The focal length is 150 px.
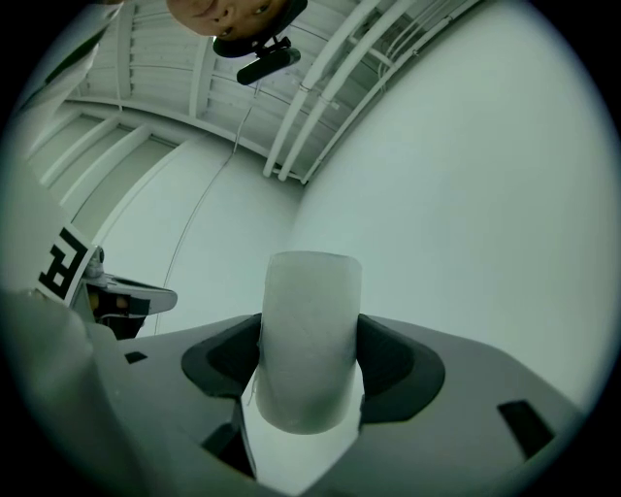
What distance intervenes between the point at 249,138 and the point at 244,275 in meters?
1.50

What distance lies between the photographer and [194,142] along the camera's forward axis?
48.54 inches

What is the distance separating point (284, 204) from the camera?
1.54 m

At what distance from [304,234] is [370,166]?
0.60 metres

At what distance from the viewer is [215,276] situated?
3.154ft

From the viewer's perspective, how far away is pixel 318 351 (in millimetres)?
67

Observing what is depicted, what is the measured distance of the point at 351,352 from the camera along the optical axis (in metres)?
0.07

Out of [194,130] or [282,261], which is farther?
[194,130]

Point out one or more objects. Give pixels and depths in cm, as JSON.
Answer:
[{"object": "roll", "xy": [312, 301], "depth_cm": 7.2}]

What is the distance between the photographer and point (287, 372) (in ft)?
0.21

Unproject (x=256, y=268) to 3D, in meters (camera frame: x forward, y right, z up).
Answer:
(1.139, -0.432, -0.181)

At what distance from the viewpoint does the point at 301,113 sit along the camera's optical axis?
1148 millimetres

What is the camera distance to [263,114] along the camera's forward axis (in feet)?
3.92

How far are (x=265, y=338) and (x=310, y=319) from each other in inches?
1.19

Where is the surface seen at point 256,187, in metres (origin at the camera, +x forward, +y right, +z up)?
(1.435, -0.563, 0.614)

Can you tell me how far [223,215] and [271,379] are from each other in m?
1.36

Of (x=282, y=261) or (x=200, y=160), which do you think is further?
(x=200, y=160)

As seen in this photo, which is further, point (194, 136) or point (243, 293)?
point (194, 136)
